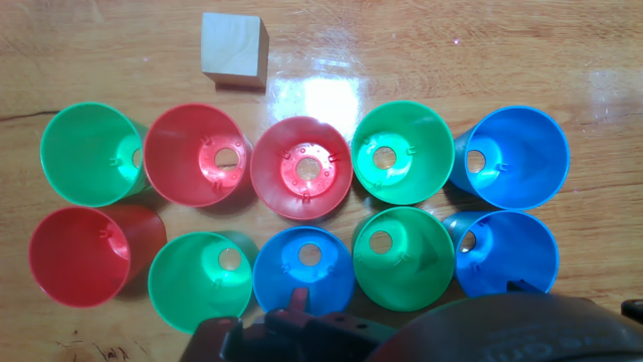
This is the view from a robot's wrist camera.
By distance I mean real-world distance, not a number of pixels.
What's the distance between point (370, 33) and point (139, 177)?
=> About 24.0 cm.
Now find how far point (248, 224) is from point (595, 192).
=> About 32.5 cm.
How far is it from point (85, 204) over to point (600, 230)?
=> My estimate is 44.2 cm.
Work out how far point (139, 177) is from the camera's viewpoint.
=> 34.3 cm.
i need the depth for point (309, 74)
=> Estimated at 42.5 cm.
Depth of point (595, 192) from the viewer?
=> I'd estimate 42.5 cm.
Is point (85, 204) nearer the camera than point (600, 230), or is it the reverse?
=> Point (85, 204) is nearer.
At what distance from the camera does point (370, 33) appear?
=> It's about 42.3 cm away.
